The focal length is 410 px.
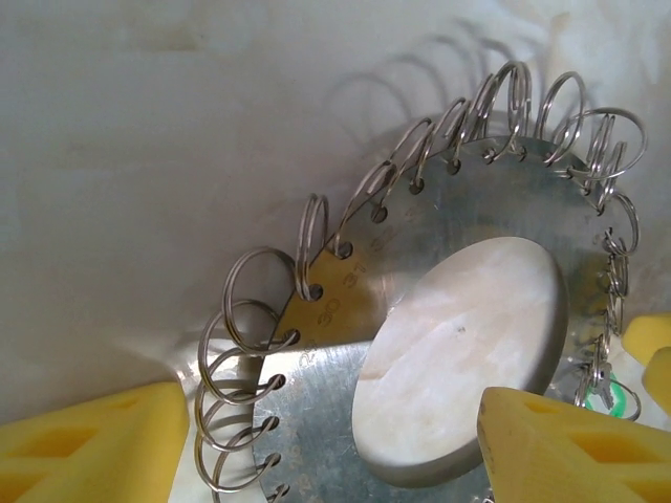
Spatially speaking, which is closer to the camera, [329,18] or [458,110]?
[329,18]

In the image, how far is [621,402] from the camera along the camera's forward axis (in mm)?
196

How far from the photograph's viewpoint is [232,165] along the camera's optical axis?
0.276 ft

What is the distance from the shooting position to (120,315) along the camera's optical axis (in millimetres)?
83

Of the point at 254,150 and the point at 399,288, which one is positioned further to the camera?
the point at 399,288

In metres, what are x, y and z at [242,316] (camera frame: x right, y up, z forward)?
(-0.020, -0.014, 0.095)

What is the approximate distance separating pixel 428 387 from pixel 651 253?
0.386ft

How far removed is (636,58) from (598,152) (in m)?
0.031

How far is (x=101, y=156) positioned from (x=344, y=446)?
0.094m

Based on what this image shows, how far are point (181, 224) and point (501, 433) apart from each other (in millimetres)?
77

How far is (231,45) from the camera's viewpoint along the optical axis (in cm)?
7.8

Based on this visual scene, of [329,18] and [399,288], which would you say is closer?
[329,18]

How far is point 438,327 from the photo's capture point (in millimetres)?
125

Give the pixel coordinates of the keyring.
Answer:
(451, 215)

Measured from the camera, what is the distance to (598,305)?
15.2 cm

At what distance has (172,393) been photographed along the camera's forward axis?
0.088 metres

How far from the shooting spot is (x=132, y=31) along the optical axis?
7.0 cm

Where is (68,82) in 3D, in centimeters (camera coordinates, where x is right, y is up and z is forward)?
(-4.4, 2.9, 6.8)
